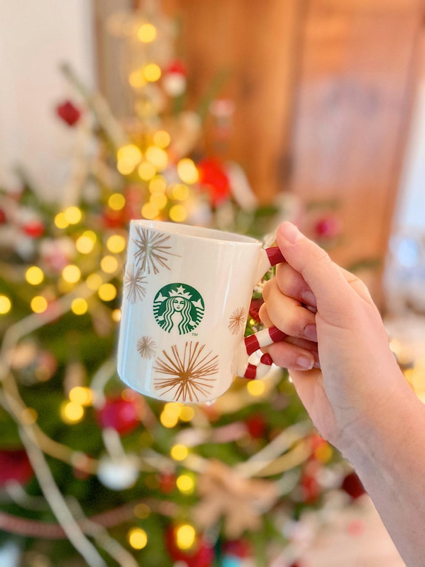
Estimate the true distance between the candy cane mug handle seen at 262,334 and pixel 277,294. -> 0.027 m
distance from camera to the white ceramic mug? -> The camera is 0.282 m from the white ceramic mug.
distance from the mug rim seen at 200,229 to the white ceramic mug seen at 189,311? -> Around 0.071 m, point to point.
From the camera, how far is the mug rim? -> Maybe 0.331 m.
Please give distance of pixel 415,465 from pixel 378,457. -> Roughly 0.021 m.
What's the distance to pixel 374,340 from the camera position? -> 0.296 m from the camera.
